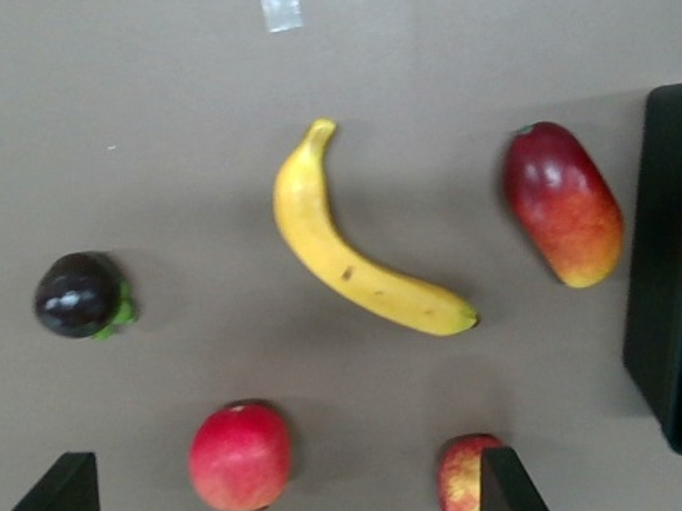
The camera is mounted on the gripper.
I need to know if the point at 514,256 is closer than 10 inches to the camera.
no
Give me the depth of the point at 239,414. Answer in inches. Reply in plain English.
The scene depth at the point at 239,414 is 19.5 inches.
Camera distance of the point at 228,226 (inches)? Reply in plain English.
The distance from the camera to the point at 228,226 is 19.3 inches.
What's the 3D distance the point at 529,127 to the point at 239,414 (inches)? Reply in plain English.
Straight-line distance, the point at 529,127 to the point at 239,414: 11.7 inches.
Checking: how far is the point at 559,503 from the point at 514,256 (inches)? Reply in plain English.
The 3D distance between the point at 559,503 and the point at 514,256 comes to 8.6 inches.
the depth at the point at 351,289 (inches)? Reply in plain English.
The distance from the camera to the point at 351,289 is 18.1 inches.
